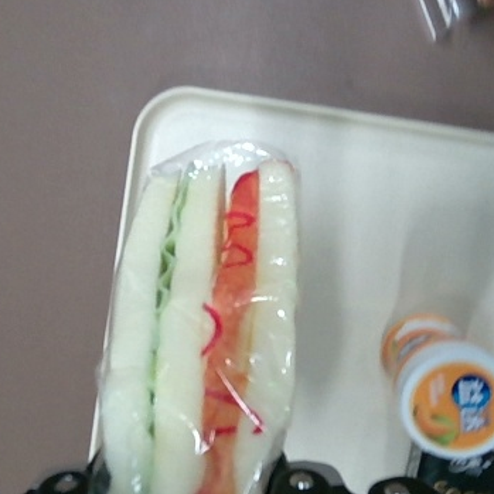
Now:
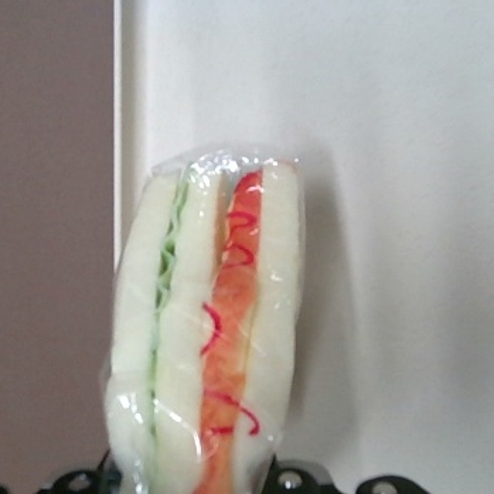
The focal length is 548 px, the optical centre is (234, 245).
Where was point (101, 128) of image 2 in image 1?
[109, 213]
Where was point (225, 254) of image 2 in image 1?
moved
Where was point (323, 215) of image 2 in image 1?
hidden
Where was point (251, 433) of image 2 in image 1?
moved
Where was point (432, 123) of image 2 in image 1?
[322, 244]
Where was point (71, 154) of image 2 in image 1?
[85, 227]
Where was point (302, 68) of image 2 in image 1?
hidden
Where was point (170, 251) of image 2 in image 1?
moved
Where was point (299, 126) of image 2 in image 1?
hidden
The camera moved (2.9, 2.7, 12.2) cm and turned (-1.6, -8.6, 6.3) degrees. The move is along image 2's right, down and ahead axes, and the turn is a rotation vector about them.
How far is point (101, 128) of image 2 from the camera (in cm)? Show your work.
Same point in image 1: (109, 213)
Lens distortion: small
With the camera's turn undone = (109, 213) rotated by (1.6, 8.6, -6.3) degrees = (189, 208)
Disparity in x = 189 - 101 = 88 px
Pixels from centre = 189 - 234 = -45 px
Depth = (focal length * move right - pixels from centre * move ahead) / disparity = (548 * 2.9 - (-45) * 12.2) / 88 = (1589.2 - (-549)) / 88 = 2138.2 / 88 = 24.3 cm
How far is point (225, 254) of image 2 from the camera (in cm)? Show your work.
Same point in image 1: it moved, so can't triangulate
Estimated depth ~ 14.8 cm
